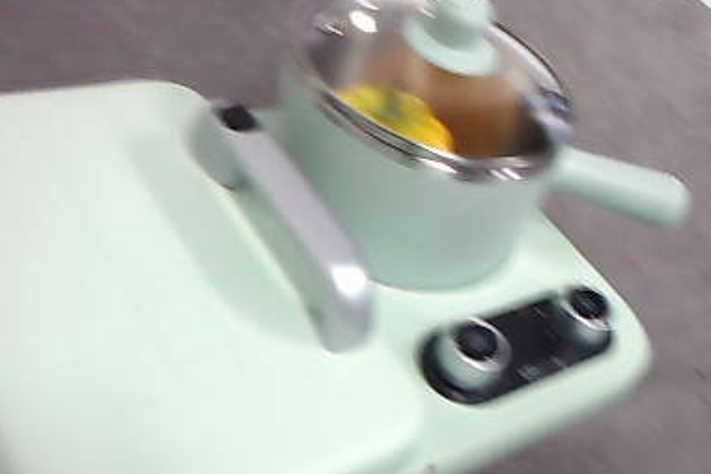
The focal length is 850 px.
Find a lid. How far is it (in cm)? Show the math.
Position in the image: (398, 90)
Edge pixels: (321, 0), (555, 150)
Apparent size = sqrt((555 - 321)^2 + (150 - 0)^2) = 278 px
Real size: about 15.2 cm
Distance = focal length * real size / apparent size = 850 * 15.2 / 278 = 46.5 cm
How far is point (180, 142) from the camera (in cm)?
43.1
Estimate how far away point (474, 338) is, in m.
0.429
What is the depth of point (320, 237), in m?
0.365
